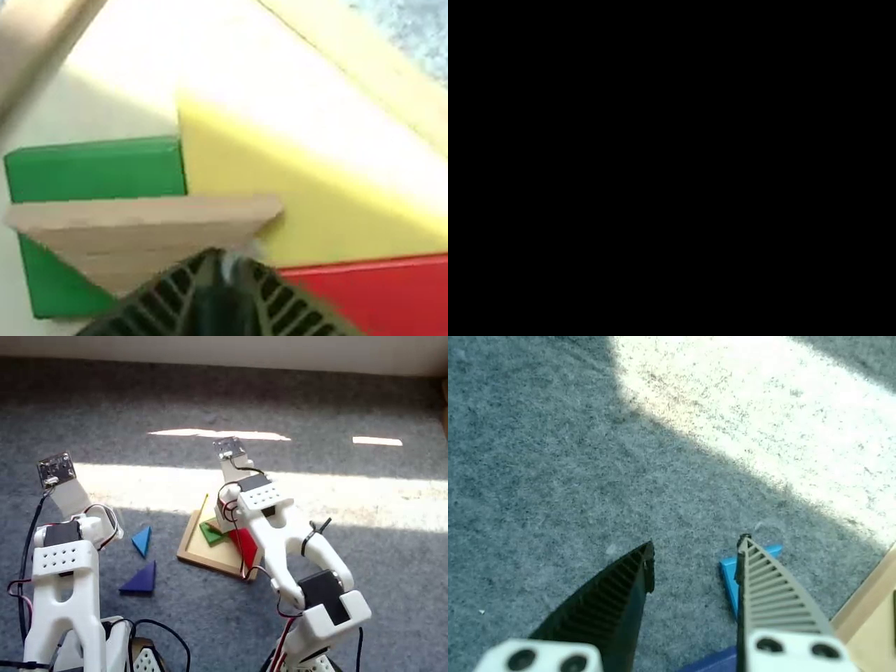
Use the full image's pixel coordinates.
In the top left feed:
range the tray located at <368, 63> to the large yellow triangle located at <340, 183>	2.4 cm
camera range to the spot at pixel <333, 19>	11.9 cm
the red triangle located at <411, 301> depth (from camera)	12.9 cm
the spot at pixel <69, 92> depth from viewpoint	13.2 cm
